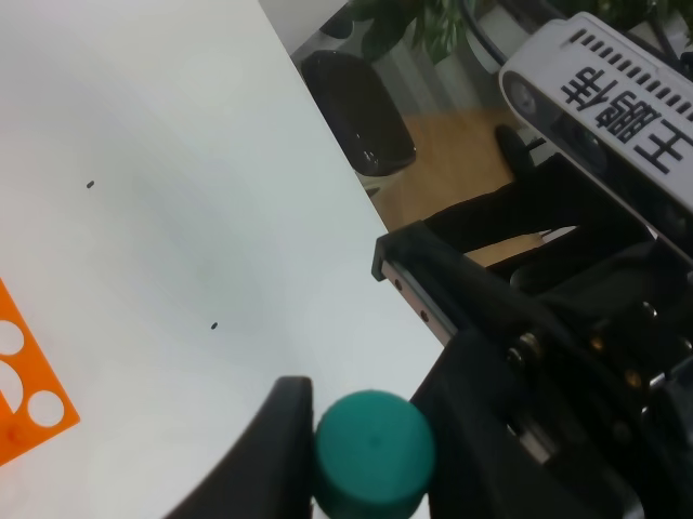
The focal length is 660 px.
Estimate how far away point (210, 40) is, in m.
0.65
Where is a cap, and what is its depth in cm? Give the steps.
Position in the image: (375, 454)
Edge pixels: (315, 454), (434, 454)
Size in pixels = 434 - 315 = 119 px
Real size ≈ 1.8 cm
Depth = focal length × real size / size in pixels = 660 × 1.8 / 119 = 10.0 cm
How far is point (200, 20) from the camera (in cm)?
64.9
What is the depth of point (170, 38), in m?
0.59
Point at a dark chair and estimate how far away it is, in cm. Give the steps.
Position in the image: (363, 115)
Edge pixels: (324, 49), (395, 174)
Size in pixels = √((395 - 324)² + (174 - 49)²) = 144 px
Real size ≈ 26.1 cm
Depth = focal length × real size / size in pixels = 660 × 26.1 / 144 = 119.6 cm
